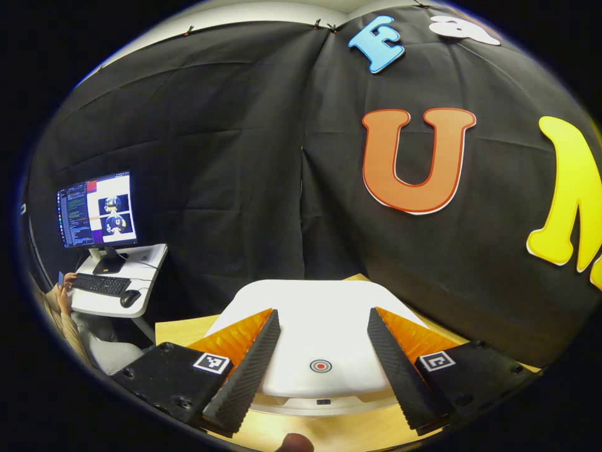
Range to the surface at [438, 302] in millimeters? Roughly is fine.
The camera is 376 millimetres from the surface at [438, 302].

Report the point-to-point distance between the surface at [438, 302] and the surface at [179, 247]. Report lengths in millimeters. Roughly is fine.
Around 1011 millimetres.

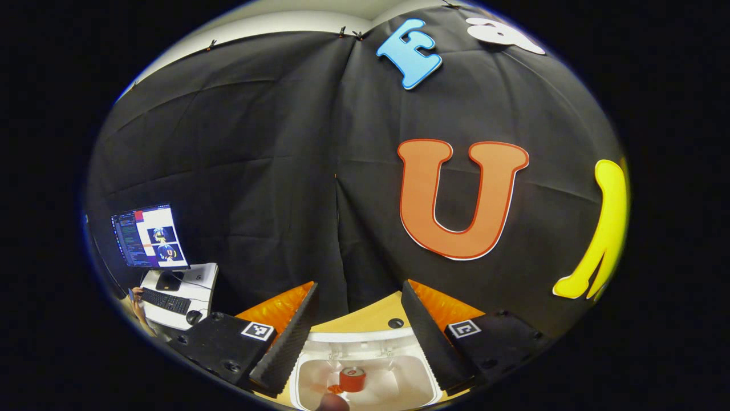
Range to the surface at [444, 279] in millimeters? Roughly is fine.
The camera is 395 millimetres from the surface at [444, 279].

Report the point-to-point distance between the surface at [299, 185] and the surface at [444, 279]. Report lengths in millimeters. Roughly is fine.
Around 571 millimetres.

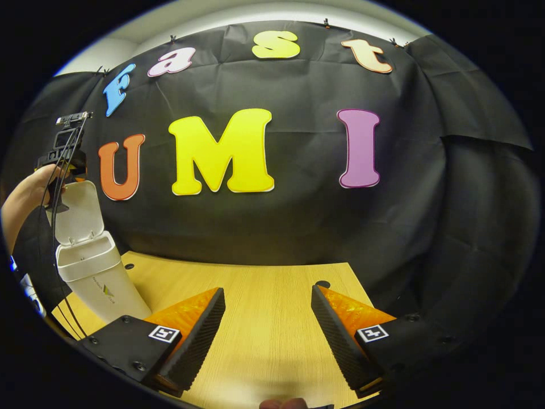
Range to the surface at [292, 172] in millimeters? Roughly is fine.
The camera is 559 millimetres from the surface at [292, 172].

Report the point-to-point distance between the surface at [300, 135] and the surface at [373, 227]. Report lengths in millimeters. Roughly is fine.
Around 469 millimetres.

